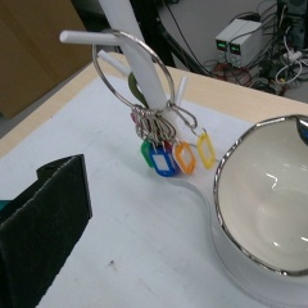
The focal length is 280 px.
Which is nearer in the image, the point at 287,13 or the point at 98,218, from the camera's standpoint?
the point at 98,218

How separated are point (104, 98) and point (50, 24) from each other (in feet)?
4.771

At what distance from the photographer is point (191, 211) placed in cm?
32.3

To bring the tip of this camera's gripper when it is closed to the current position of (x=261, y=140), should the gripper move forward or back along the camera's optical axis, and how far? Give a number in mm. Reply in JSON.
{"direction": "forward", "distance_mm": 133}

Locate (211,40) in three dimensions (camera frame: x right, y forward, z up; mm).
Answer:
(358, 1706, 710)

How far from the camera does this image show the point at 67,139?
48.1cm

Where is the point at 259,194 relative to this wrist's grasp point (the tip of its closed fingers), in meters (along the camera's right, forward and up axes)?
(0.083, 0.160, -0.035)

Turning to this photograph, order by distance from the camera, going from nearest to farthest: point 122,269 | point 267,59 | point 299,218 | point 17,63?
point 299,218, point 122,269, point 267,59, point 17,63

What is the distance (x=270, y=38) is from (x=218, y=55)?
32.5cm

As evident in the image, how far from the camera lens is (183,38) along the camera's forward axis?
70.54 inches

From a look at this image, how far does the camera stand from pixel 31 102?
6.074 feet

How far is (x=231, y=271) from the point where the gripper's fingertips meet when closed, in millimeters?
185

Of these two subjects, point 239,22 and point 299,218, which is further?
point 239,22

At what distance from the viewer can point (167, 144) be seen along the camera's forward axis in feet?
1.016

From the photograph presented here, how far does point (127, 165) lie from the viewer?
15.71 inches

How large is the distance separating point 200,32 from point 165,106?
1720mm

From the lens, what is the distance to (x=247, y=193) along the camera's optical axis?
262 mm

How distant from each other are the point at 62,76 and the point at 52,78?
68 millimetres

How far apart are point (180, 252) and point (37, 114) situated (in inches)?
16.81

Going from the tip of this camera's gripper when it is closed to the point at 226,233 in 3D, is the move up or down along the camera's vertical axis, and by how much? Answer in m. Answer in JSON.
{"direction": "down", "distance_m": 0.059}

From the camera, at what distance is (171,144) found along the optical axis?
30.9 cm

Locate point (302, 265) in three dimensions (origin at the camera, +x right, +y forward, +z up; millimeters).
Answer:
(113, 200, -85)

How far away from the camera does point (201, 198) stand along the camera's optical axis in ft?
1.069

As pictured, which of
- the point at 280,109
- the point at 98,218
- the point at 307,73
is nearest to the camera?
the point at 98,218

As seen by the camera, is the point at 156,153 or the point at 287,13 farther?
the point at 287,13

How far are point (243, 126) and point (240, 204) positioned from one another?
15.1cm

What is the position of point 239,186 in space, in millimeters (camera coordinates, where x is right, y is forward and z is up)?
(81, 255, -31)
